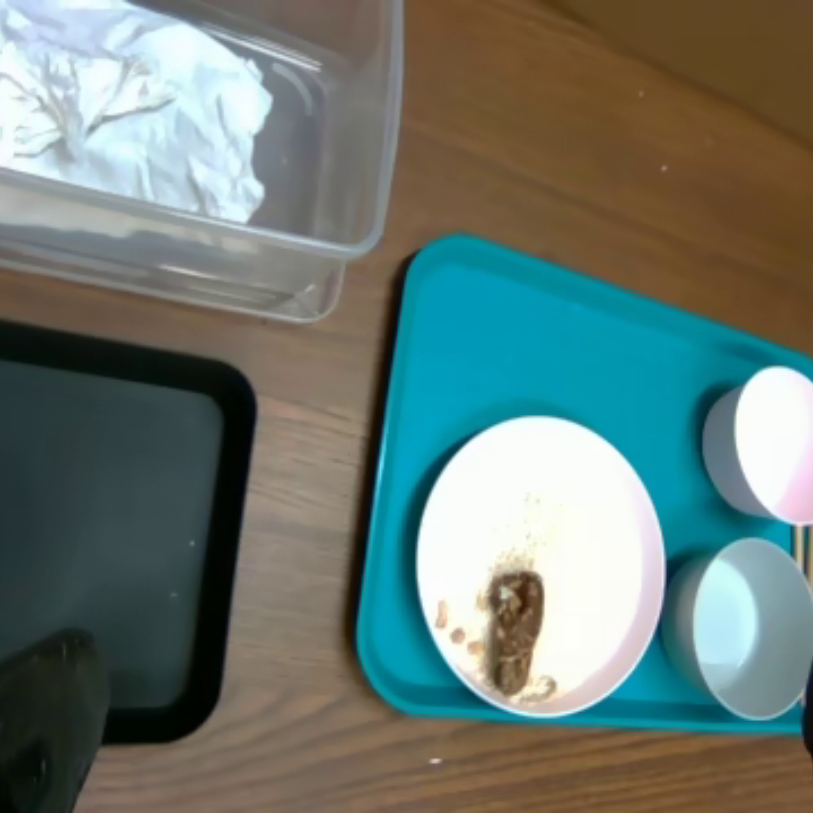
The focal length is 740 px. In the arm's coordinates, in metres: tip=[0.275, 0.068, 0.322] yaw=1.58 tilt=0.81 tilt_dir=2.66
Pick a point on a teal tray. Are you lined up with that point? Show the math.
Teal tray: at (529, 339)
Going straight down, the gripper lands at: (172, 601)
Offset right in the image ≈ 0.221 m
Offset up in the image ≈ 0.180 m
Image right, in the arm's axes = (cos(yaw), sin(yaw)) = (cos(1.58), sin(1.58)) = (-0.009, 1.000)
Image up, in the arm's axes = (-sin(yaw), cos(yaw)) = (-1.000, -0.009)
Move = offset right · image right + offset up · image up = 0.221 · (-0.009, 1.000) + 0.180 · (-1.000, -0.009) = (-0.182, 0.219) m
Goal = tip + move = (0.275, 0.068) + (-0.182, 0.219) = (0.093, 0.287) m
Distance to move = √((-0.182)² + 0.219²) = 0.285 m
Lined up (within 0.02 m)? 0.285 ≥ 0.02, so no
